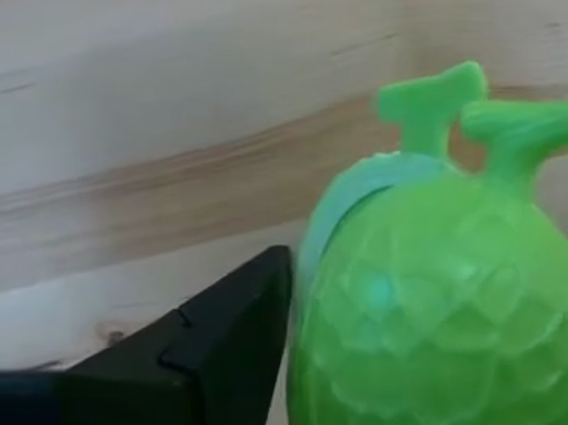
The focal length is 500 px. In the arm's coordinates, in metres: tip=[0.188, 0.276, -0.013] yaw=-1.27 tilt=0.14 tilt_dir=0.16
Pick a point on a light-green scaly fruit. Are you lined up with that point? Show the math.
Light-green scaly fruit: pixel (448, 321)
Where the gripper would land: (405, 273)
Offset right in the picture ≈ 0.001 m
Offset up in the picture ≈ 0.012 m, after correcting for the viewing angle (in raw pixels, the point is below the landing spot)
Picture right, in the arm's axes = (cos(yaw), sin(yaw)) = (cos(-1.27), sin(-1.27)) = (0.296, -0.955)
Picture up, in the arm's axes = (-sin(yaw), cos(yaw)) = (0.955, 0.296)
Move = offset right × picture right + offset up × picture up = 0.001 × (0.296, -0.955) + 0.012 × (0.955, 0.296) = (0.012, 0.003) m
New position = tip + move = (0.188, 0.276) + (0.012, 0.003) = (0.200, 0.279) m
Length of the move = √(0.012² + 0.003²) = 0.012 m
Lined up (within 0.02 m)? 0.012 < 0.02, so yes
